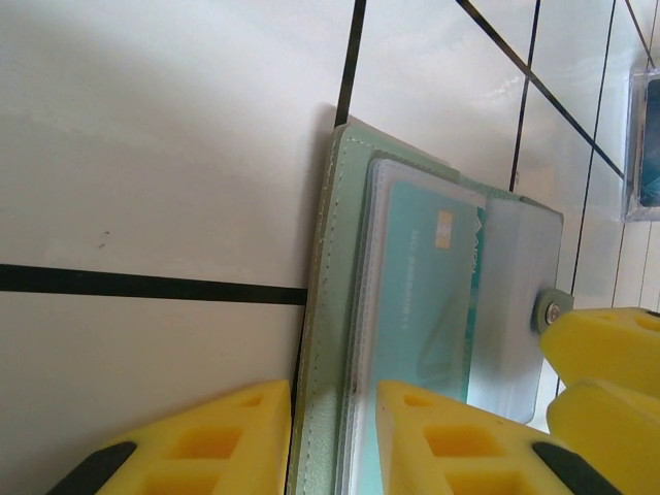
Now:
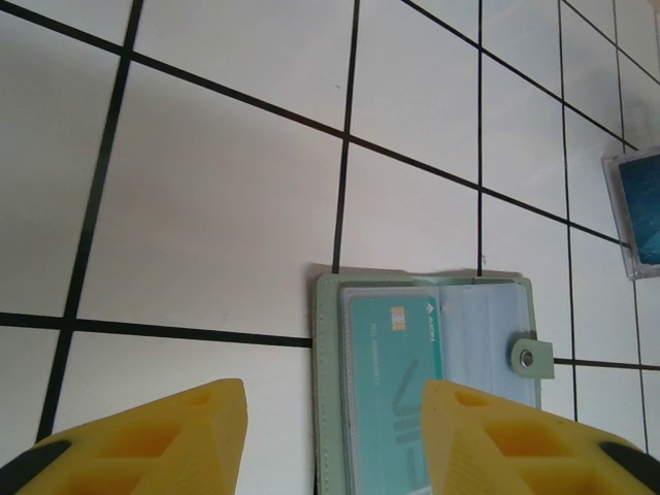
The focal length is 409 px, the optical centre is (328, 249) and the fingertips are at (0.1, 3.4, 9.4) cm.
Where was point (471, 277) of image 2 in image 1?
[516, 195]
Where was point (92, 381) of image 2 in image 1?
out of view
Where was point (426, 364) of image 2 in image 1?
[461, 305]
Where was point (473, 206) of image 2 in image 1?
[517, 99]
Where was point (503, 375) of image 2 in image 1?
[527, 332]
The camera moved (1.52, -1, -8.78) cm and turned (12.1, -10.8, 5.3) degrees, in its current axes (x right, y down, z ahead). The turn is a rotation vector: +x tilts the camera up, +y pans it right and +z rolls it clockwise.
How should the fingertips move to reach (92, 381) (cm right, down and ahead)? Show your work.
Same point in image 1: out of view, so can't triangulate
Depth by eye ≈ 13.2 cm
Right of the camera = (x − centre x) × depth / focal length = (92 − 328) × 13.2 / 409 = -7.6 cm
Down from the camera = (y − centre y) × depth / focal length = (381 − 249) × 13.2 / 409 = 4.3 cm
Offset = (right, down, depth) − fingertips = (-7.6, 4.3, 13.2) − (0.1, 3.4, 9.4) = (-7.7, 0.9, 3.8) cm
Between the fingers? no
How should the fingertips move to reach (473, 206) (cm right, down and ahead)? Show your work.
Same point in image 1: (517, 99)
Lens distortion: small
Corrected for the turn = (517, 99) rotated by (-12.1, 10.8, -5.3) degrees = (593, 160)
Shift in x = 593 − 473 = 120 px
Pixels from centre = 593 − 328 = 265 px
Depth = (focal length × move right − pixels from centre × move ahead) / shift = (409 × 1.52 − 265 × (-8.78)) / 120 = (621.68 − (-2326.7)) / 120 = 2948.38 / 120 = 24.6 cm
Right of the camera = (x − centre x) × depth / focal length = (473 − 328) × 24.6 / 409 = 8.7 cm
Down from the camera = (y − centre y) × depth / focal length = (206 − 249) × 24.6 / 409 = -2.6 cm
Offset = (right, down, depth) − fingertips = (8.7, -2.6, 24.6) − (0.1, 3.4, 9.4) = (8.6, -6.0, 15.2) cm
Between the fingers? no
